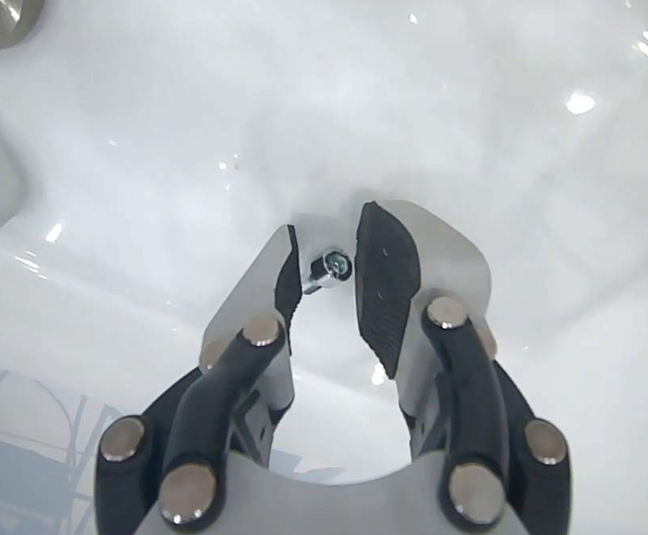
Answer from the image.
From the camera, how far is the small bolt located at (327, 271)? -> 5.5 in
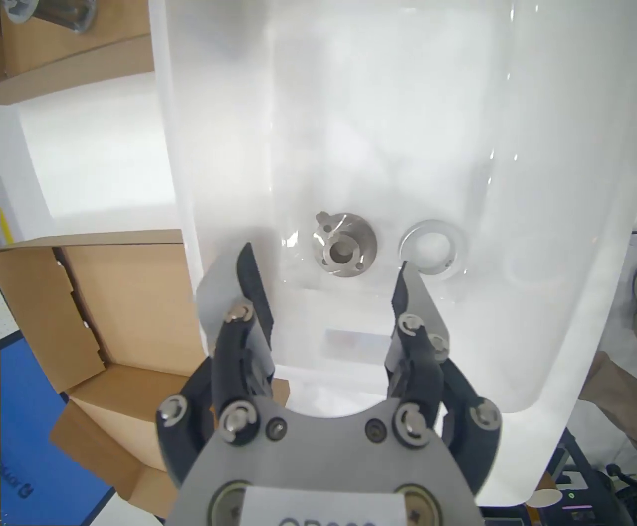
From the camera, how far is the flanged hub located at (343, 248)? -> 7.6 in
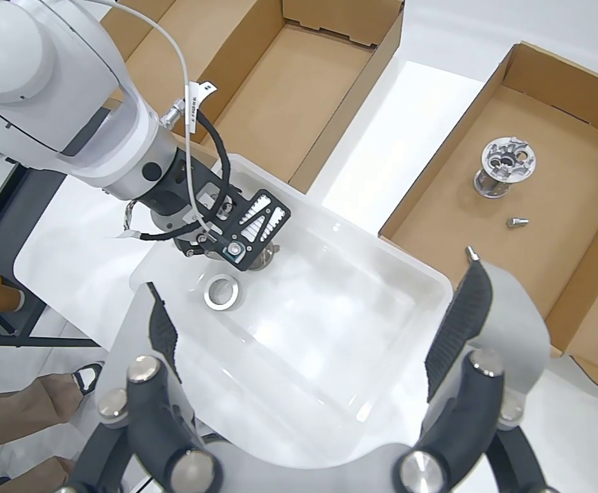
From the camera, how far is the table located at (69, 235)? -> 19.8 in
